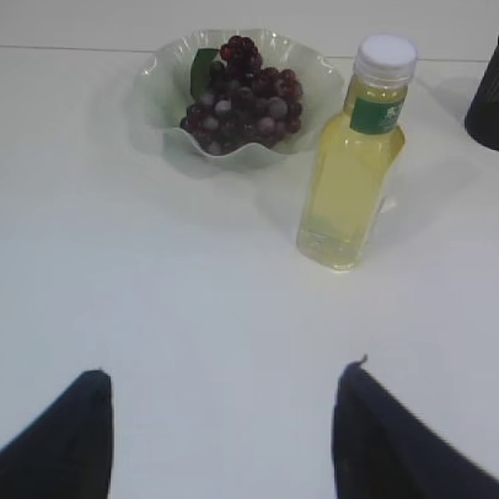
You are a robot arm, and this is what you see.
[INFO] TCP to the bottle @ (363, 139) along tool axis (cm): 33.9
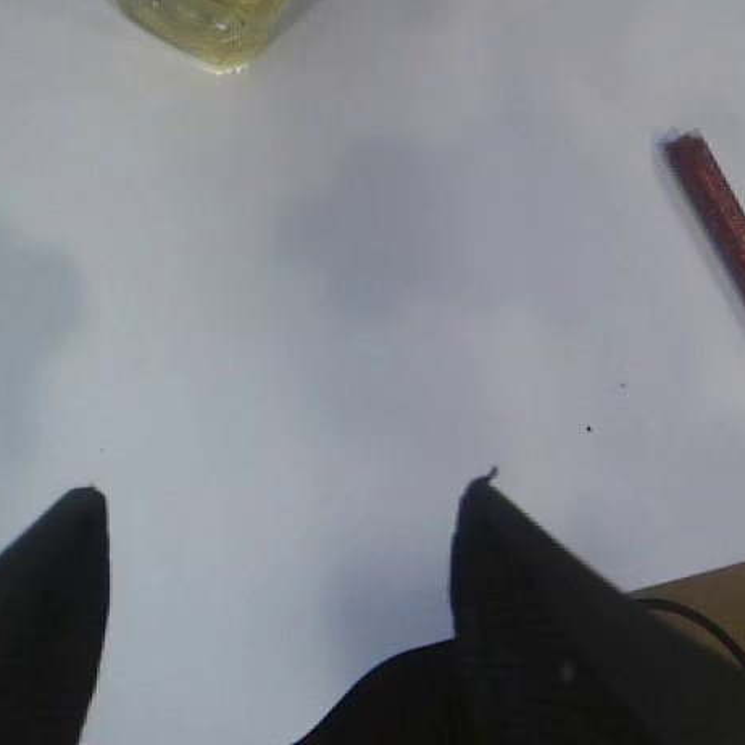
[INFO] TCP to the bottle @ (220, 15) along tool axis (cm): 18.4
